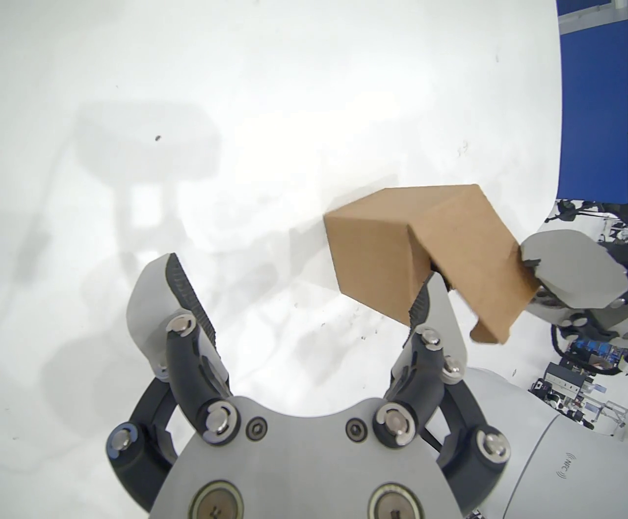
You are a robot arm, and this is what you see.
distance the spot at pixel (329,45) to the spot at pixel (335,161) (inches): 3.2
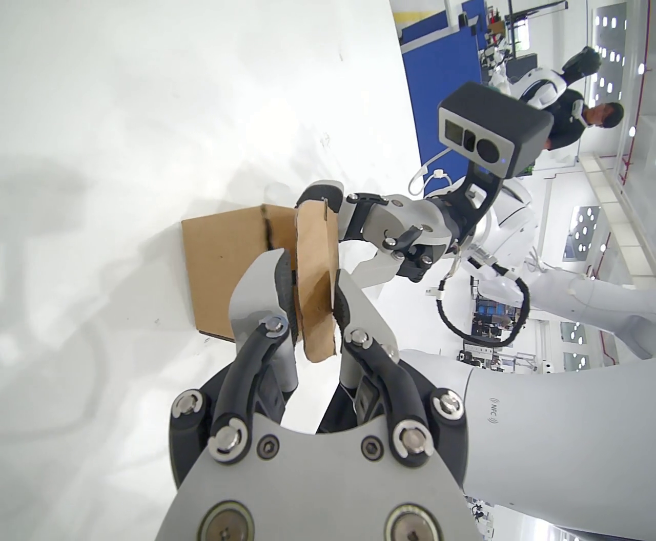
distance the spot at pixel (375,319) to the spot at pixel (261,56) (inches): 10.7
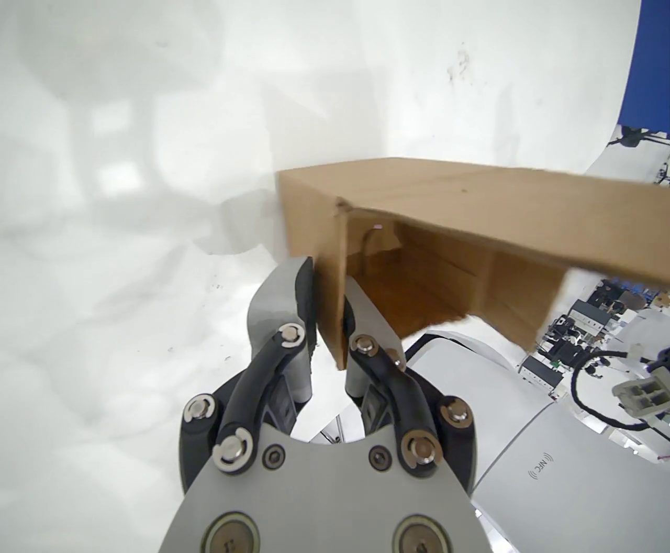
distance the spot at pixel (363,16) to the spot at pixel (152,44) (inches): 4.1
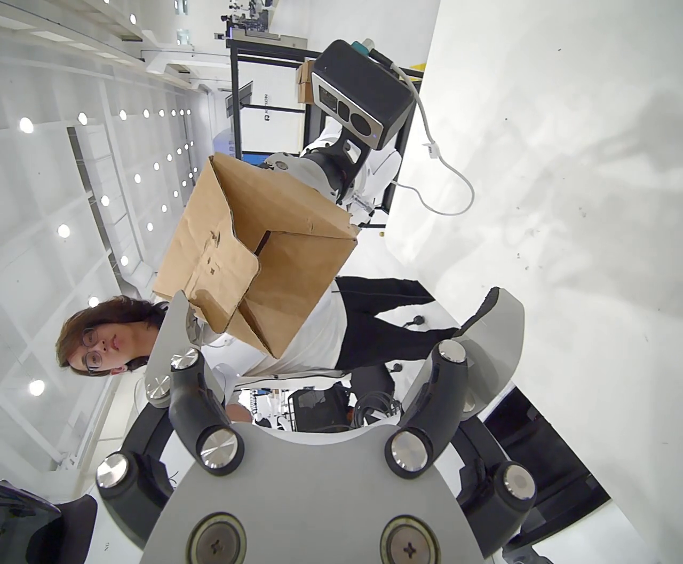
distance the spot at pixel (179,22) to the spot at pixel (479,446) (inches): 244.8
